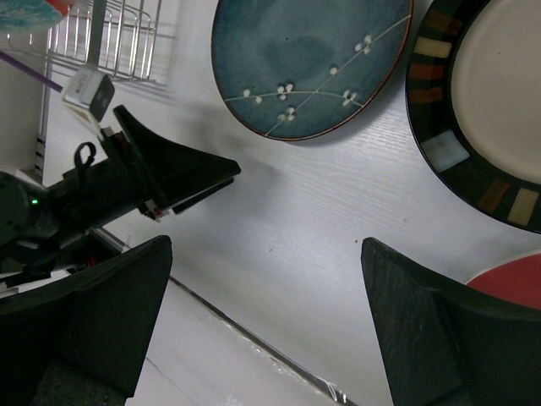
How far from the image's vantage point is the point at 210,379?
0.440 meters

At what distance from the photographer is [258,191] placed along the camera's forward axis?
15.00 inches

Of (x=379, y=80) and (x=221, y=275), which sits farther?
(x=221, y=275)

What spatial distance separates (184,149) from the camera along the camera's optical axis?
31.1cm

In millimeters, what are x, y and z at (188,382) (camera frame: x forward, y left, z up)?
(465, 126, -258)

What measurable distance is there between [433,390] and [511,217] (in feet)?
0.661

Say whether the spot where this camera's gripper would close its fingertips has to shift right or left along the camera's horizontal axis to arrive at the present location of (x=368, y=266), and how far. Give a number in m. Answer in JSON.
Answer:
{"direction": "right", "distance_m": 0.043}

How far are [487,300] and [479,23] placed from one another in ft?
0.822

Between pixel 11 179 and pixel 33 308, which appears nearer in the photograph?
pixel 33 308

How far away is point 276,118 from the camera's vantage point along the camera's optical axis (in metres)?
0.339

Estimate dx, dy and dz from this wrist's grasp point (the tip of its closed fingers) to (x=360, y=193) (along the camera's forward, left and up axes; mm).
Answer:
(167, -84, 26)

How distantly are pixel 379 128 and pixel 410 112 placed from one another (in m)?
0.042

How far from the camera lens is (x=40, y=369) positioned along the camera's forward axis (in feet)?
0.224

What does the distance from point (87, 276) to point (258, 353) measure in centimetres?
33.9

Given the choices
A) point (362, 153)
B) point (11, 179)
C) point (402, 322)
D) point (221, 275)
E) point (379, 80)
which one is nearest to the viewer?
point (402, 322)

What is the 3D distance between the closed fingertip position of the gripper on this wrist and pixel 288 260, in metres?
0.222

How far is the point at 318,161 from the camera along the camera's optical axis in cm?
33.7

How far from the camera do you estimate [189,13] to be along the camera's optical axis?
418mm

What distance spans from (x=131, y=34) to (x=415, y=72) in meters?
0.417

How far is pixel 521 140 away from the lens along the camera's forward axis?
0.785 feet

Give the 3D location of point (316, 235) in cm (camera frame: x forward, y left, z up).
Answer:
(34.5, -4.0, -3.6)

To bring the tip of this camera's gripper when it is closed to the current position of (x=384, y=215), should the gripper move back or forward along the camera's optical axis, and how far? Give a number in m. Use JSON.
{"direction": "forward", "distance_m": 0.157}

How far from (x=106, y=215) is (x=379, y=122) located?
27.0 cm

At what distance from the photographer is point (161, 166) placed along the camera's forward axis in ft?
0.999

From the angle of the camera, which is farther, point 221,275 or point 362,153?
point 221,275

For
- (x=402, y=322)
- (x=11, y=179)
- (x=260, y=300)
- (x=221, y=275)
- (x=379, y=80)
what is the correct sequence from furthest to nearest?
(x=221, y=275)
(x=260, y=300)
(x=379, y=80)
(x=11, y=179)
(x=402, y=322)

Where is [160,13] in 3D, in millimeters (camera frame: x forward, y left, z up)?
(448, 160, 254)
